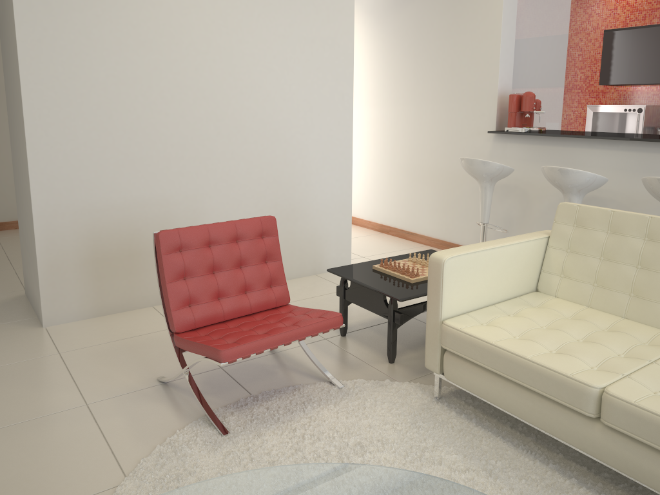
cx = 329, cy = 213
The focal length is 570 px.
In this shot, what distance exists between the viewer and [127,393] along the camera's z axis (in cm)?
286

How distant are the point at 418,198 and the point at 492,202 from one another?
3.14 ft

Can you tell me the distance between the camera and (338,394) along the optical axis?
2846 mm

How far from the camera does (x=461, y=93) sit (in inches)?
210

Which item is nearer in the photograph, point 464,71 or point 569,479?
point 569,479

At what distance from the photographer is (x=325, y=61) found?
15.1ft

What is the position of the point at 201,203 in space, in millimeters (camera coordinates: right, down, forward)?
(-942, -77, 4180)

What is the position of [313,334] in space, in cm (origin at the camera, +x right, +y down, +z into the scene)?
(-8, 58, 273)

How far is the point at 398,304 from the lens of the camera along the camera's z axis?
4.16 m

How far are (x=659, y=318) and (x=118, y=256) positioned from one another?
10.6 feet

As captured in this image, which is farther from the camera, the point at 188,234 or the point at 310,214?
the point at 310,214

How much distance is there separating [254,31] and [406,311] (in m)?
2.35

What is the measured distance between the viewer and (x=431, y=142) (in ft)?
18.8

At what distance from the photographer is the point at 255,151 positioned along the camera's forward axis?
4367 mm

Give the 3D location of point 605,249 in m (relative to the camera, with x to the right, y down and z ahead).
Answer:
(1.36, 0.18, 2.81)

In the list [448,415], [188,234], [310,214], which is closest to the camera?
[448,415]

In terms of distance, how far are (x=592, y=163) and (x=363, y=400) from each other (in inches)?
108

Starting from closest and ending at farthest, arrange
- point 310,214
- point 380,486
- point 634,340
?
1. point 380,486
2. point 634,340
3. point 310,214

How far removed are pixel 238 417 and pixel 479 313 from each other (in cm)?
124

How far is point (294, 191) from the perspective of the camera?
462cm

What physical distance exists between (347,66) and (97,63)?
1.98 metres

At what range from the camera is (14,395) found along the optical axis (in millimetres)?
2832

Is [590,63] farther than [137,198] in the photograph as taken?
Yes
